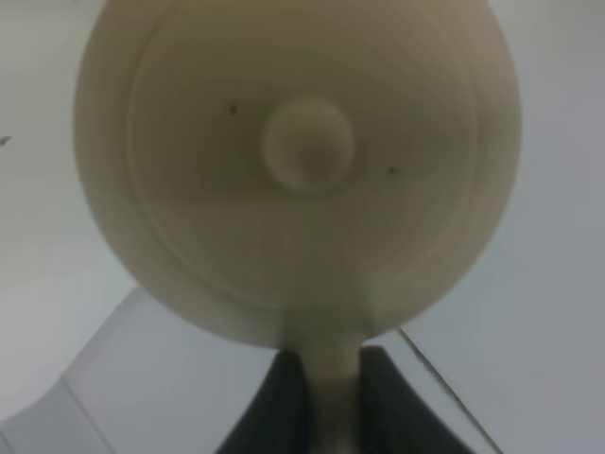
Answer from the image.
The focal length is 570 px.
What's the spatial distance between the point at (127,335) and the point at (197,426)?
(A) 6.3 cm
(B) 10.3 cm
(B)
From the camera, how far is the point at (582,98)?
(A) 17.2 cm
(B) 31.4 cm
(B)
What distance separates the point at (197,426) from the camera?
(A) 51.0 cm
(B) 30.3 cm
(C) 144.1 cm
(D) 85.7 cm
(A)
